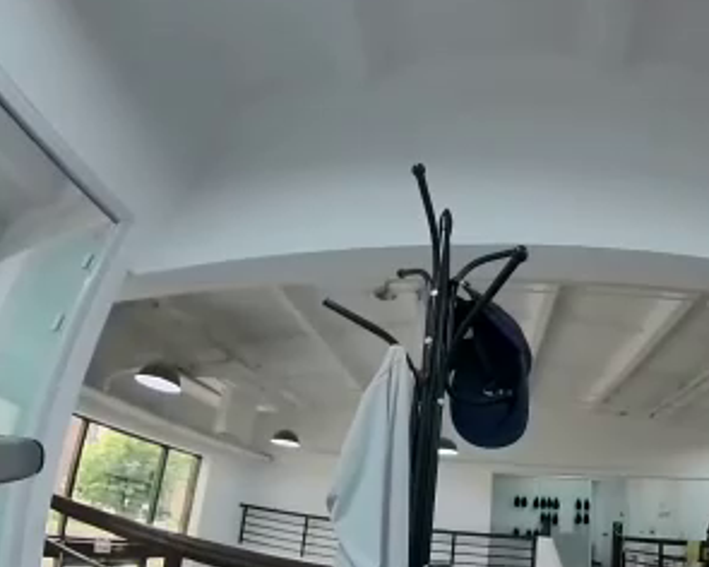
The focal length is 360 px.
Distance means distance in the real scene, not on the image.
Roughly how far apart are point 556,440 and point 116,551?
7413mm

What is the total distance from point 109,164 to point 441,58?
202.6 centimetres

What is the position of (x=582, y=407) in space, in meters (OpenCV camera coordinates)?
(3.979, 1.999, 5.280)

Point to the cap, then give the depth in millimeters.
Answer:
(493, 373), 569 millimeters

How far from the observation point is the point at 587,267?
1.253m

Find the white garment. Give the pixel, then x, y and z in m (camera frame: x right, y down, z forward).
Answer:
(373, 457), at (0.017, 0.188, 0.365)

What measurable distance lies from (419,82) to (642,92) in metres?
1.330

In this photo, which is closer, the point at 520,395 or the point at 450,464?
the point at 520,395

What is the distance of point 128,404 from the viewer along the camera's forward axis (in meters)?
4.474

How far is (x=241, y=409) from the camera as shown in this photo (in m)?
4.647

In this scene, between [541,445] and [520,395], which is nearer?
[520,395]

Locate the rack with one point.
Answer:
(424, 323)

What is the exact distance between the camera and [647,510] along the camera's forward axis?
4.111 m

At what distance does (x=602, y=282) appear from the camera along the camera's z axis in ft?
4.206

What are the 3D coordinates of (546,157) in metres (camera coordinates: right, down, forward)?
(0.856, -0.629, 1.578)

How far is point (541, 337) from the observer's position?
4.264 m

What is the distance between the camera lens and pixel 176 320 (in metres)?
4.695

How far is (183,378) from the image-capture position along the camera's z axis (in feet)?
13.585

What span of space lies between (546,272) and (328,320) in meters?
3.623
